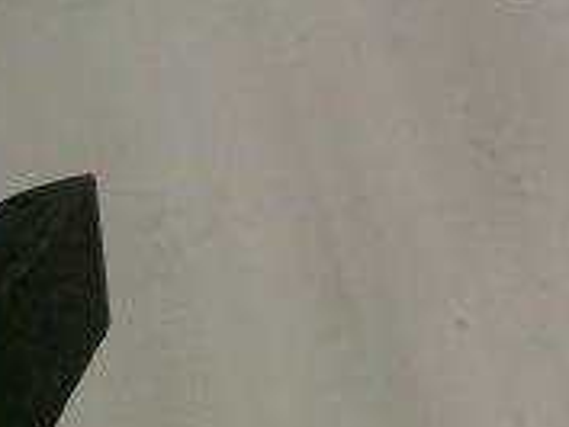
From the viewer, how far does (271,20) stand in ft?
0.861

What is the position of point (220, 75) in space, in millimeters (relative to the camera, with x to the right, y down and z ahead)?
(-24, -52, 262)

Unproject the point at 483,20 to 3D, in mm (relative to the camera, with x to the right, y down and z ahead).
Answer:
(77, -74, 261)

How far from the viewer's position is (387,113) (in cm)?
26.1

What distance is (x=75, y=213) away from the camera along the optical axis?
8.8 cm

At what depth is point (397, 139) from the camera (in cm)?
26.0

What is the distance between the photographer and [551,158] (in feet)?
0.848

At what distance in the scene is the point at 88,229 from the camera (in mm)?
92

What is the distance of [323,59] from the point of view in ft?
0.858

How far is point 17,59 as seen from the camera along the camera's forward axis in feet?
0.868

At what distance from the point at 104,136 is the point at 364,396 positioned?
0.136m

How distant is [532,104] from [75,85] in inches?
6.79

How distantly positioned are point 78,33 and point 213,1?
5.2 cm

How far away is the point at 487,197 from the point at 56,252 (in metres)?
0.204

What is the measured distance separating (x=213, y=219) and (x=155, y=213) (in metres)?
0.021

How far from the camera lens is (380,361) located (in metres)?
0.259

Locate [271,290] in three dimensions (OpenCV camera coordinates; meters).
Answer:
(-0.004, 0.028, 0.261)

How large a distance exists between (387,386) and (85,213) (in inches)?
7.47
